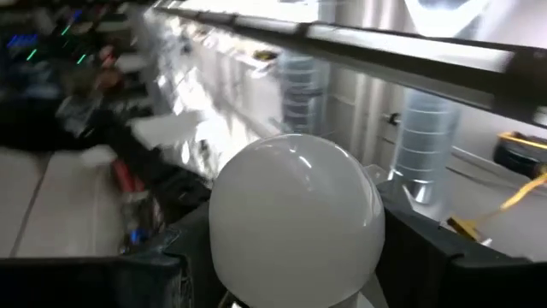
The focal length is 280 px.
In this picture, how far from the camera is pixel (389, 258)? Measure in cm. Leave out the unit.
8
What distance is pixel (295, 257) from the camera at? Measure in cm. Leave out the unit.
8
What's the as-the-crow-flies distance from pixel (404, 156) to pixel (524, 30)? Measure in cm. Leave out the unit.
78
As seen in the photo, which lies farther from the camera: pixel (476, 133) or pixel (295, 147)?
pixel (476, 133)
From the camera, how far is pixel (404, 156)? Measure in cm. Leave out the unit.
167
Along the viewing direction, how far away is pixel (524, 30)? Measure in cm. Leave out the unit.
121
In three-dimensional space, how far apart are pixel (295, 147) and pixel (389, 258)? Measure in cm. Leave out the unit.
4
